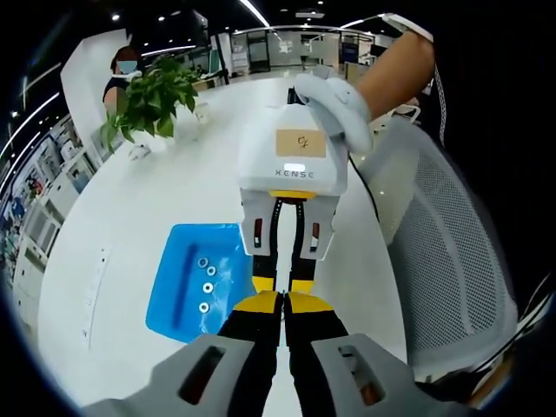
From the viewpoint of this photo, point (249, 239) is 163 millimetres away.
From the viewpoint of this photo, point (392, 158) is 319 millimetres away.
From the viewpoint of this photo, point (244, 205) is 159 millimetres away.
